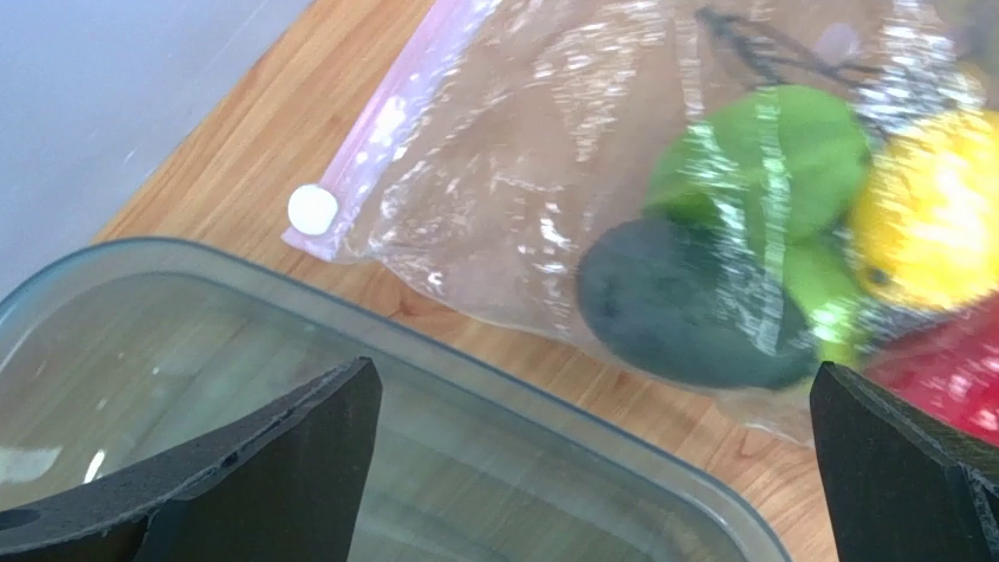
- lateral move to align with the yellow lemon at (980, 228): Right: 13 cm.
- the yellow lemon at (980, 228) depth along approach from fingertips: 10 cm.
